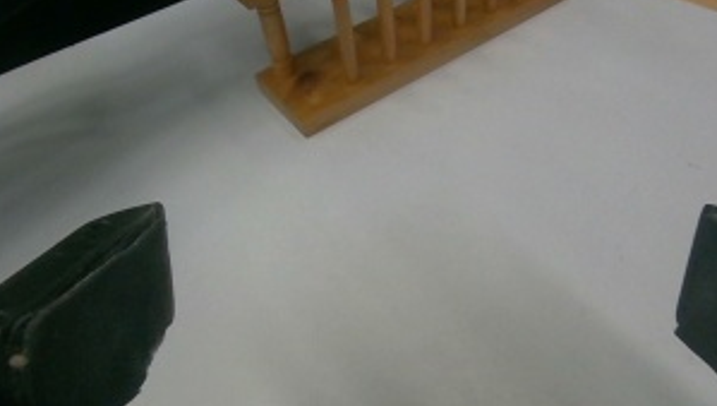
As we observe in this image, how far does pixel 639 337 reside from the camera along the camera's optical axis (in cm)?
21.6

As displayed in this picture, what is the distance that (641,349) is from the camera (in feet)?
0.698

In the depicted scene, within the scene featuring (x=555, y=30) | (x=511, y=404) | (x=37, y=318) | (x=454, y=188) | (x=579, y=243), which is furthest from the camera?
(x=555, y=30)

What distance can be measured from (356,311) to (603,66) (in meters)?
0.234

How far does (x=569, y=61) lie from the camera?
13.56 inches

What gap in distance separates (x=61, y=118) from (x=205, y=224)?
174 mm

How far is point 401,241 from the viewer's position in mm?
266

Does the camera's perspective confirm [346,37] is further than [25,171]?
No

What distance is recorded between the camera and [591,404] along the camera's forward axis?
0.661 ft

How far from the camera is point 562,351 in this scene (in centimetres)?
21.7

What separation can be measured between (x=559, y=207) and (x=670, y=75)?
135mm

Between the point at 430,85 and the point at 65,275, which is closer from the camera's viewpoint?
the point at 65,275

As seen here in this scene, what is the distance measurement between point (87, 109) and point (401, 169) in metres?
0.243

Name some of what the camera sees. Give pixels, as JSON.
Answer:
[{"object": "rack", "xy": [404, 25]}]

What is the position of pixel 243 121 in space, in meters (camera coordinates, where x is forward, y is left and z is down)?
(0.350, 0.077, -0.055)

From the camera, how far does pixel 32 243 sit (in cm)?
29.9

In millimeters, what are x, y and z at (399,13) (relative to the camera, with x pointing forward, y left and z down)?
(380, -30, -140)

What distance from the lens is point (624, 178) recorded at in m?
0.272
